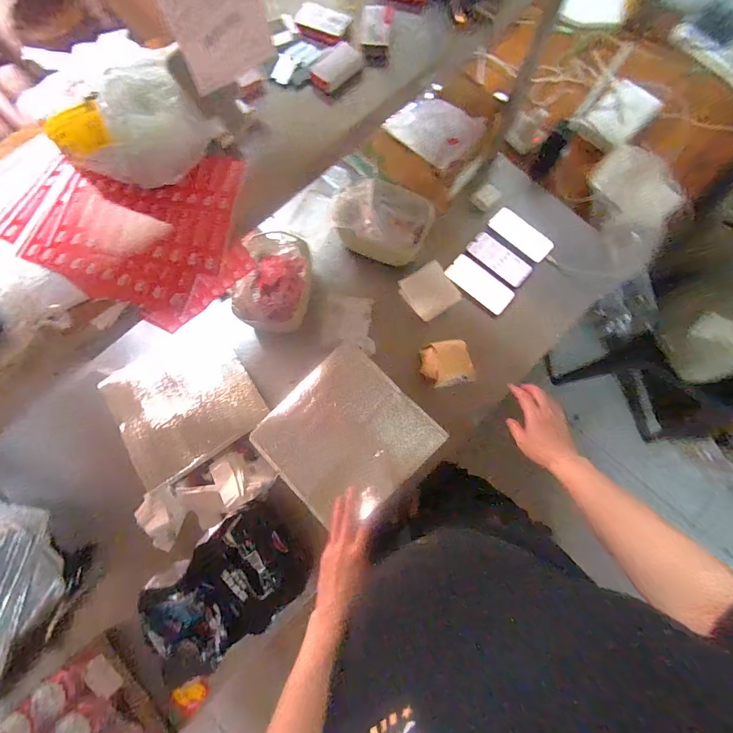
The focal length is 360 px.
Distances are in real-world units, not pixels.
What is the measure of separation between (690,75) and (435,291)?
963mm

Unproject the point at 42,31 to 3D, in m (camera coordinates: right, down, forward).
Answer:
(-1.422, -1.468, 1.563)

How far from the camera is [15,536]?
68.1 centimetres

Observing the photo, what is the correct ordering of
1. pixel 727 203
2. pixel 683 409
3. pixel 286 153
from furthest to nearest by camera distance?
pixel 683 409, pixel 727 203, pixel 286 153

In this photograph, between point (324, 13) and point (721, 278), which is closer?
point (324, 13)

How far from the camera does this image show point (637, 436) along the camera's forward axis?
4.742 ft

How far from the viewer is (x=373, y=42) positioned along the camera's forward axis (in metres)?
0.471

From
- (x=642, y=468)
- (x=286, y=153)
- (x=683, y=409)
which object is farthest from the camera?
(x=642, y=468)

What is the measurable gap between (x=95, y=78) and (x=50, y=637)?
3.067ft

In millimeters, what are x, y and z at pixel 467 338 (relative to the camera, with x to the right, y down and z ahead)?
(232, -64, 819)

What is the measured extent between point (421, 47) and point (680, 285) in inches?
47.71

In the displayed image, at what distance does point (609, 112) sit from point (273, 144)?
924 millimetres

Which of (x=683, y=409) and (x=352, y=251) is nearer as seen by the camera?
(x=352, y=251)

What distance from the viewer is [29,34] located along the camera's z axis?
1.512m

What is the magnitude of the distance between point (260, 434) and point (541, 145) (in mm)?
959

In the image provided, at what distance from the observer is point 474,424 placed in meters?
0.734

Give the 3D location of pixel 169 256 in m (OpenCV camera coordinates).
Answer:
(-0.236, -0.131, 0.427)

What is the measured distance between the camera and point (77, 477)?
764 millimetres

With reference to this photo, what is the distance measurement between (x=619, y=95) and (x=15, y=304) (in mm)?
1286

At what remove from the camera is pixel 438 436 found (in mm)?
667

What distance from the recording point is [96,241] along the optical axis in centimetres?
42.6

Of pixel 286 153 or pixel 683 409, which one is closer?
pixel 286 153

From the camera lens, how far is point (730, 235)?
1.033 m
